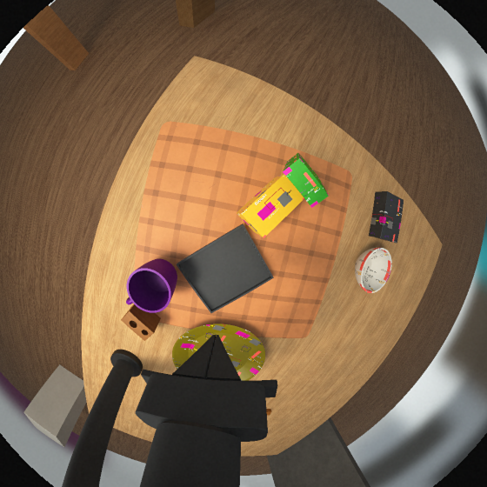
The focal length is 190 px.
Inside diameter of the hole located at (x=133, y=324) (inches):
0.7
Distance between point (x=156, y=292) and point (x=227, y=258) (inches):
6.2
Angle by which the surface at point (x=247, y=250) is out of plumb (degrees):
90
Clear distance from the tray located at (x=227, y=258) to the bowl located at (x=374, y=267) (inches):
7.5
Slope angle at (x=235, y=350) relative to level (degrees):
0
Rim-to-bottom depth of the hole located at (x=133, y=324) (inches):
0.5
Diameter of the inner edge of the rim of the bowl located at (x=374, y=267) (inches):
3.9
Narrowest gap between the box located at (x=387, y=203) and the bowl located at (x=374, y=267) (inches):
0.8
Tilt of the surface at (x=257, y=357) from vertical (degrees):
63
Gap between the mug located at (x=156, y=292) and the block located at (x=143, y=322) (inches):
0.5
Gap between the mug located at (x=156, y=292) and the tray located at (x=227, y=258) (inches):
0.3
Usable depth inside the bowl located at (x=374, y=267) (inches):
2.0
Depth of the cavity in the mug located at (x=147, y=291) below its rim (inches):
2.8
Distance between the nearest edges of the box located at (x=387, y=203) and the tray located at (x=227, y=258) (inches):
10.3
